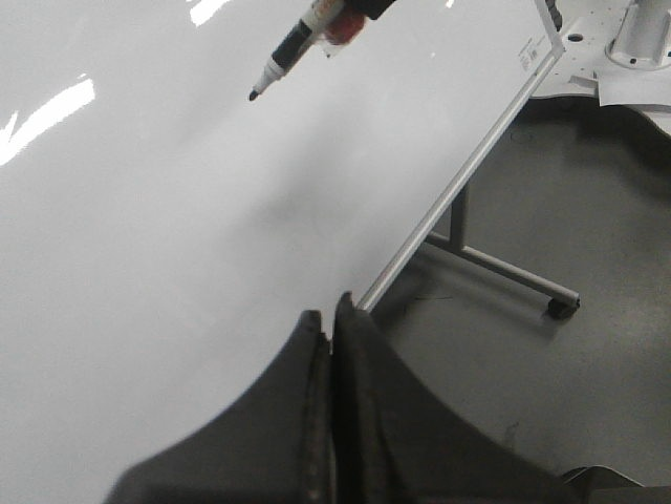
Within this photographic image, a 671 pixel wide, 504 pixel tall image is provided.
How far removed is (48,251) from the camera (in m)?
0.345

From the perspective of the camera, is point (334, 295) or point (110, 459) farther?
point (334, 295)

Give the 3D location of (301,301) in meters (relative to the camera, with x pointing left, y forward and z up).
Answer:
(0.031, 0.461, -0.066)

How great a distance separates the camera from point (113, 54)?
14.75 inches

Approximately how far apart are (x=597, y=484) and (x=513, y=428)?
268 mm

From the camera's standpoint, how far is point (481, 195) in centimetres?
163.9

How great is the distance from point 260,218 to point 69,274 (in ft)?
0.497

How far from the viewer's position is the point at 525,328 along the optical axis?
1.341 m

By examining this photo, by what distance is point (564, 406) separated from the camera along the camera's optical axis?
120.1 cm

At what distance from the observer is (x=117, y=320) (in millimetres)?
368

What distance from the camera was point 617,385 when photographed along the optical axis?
1220 millimetres

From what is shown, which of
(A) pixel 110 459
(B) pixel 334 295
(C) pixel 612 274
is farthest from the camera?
(C) pixel 612 274

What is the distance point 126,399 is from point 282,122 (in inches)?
10.01

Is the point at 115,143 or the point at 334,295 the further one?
the point at 334,295

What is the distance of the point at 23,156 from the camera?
0.339m

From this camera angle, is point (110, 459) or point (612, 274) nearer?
point (110, 459)

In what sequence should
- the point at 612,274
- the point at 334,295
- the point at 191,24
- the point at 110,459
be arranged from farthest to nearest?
the point at 612,274 → the point at 334,295 → the point at 191,24 → the point at 110,459

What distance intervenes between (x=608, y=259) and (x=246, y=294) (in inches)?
51.32

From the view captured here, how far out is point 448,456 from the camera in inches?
2.59

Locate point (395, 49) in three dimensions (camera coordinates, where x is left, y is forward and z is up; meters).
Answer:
(-0.063, 0.548, 0.190)

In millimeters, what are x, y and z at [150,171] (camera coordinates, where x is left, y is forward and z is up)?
(140, 388, 43)

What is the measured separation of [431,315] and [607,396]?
44.7 cm

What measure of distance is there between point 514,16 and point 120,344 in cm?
63.4
